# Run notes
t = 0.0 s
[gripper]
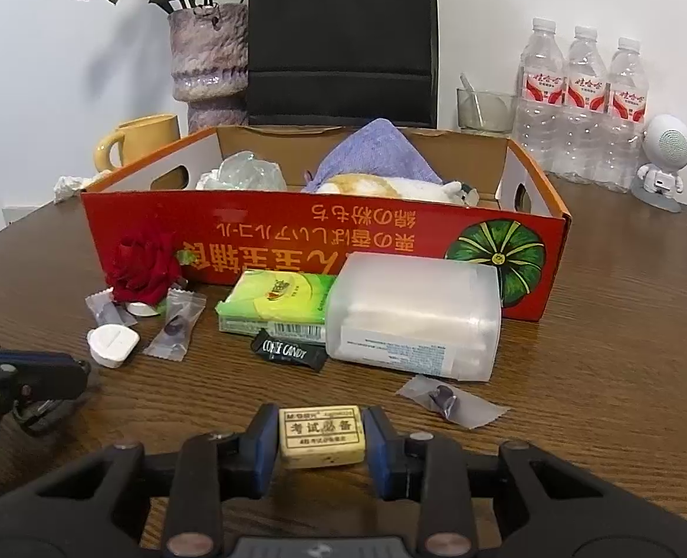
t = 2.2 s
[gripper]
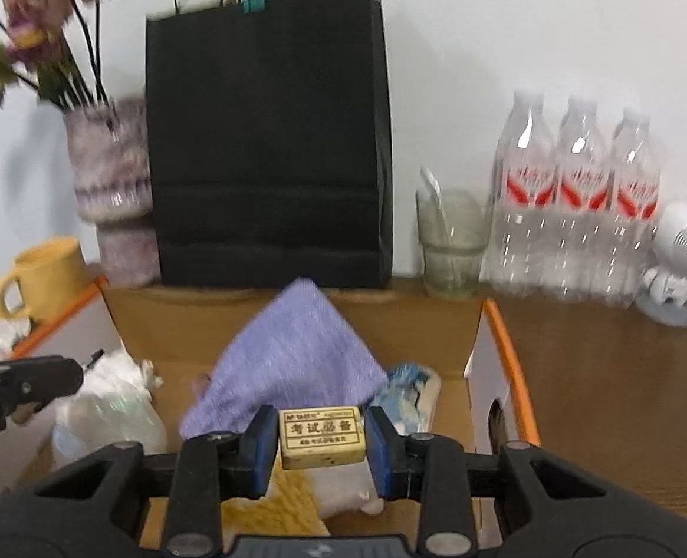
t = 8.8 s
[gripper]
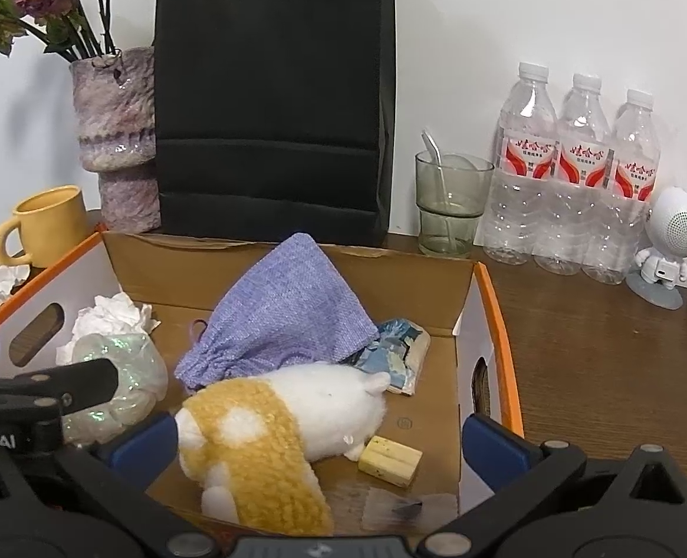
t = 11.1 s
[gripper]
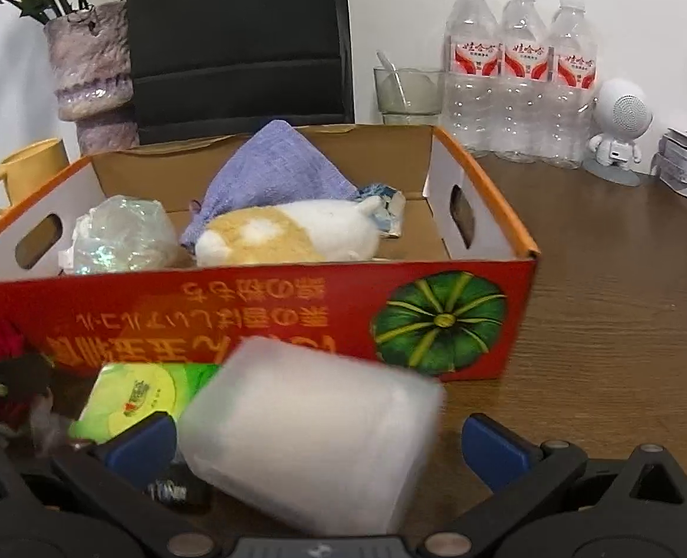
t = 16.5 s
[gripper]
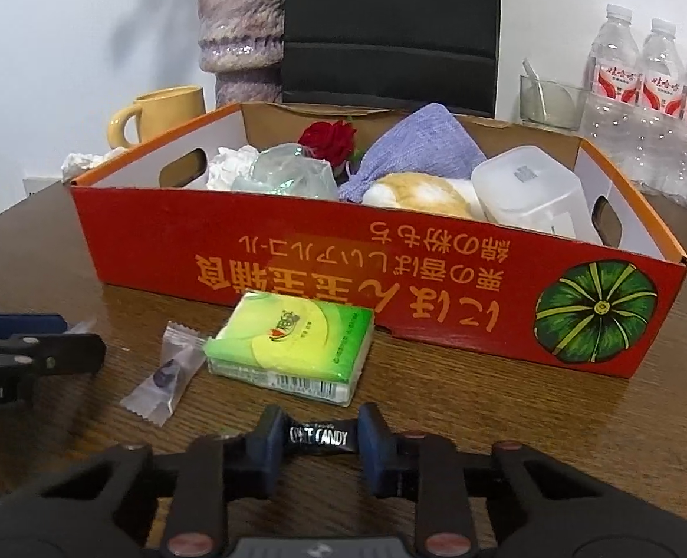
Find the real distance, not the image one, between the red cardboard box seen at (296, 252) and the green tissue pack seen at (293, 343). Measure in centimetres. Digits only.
4.4
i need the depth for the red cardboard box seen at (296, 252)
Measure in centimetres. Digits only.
20.2
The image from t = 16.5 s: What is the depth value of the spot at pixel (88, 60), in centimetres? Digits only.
74.5
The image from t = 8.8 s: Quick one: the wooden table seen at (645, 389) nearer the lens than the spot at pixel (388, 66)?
Yes.
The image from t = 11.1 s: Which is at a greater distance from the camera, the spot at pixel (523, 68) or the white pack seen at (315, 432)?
spot at pixel (523, 68)
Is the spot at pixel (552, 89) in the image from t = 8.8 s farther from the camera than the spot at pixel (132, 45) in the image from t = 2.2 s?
No.
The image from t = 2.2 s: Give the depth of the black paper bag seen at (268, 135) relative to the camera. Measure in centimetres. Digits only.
40.2
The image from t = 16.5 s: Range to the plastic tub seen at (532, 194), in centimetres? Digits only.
17.3
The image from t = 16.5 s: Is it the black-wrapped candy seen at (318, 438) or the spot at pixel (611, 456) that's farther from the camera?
spot at pixel (611, 456)
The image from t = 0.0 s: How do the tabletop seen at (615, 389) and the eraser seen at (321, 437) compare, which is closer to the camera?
eraser
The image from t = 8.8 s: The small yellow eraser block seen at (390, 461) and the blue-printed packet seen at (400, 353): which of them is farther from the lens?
blue-printed packet
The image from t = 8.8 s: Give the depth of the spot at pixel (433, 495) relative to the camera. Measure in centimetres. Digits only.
21.9
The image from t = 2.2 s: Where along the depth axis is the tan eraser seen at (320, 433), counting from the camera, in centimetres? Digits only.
12.2
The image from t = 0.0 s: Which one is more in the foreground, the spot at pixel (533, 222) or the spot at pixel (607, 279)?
spot at pixel (533, 222)
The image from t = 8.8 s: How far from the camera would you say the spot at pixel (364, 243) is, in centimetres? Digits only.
44.2
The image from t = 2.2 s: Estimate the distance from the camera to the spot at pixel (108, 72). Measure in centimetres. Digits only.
52.0
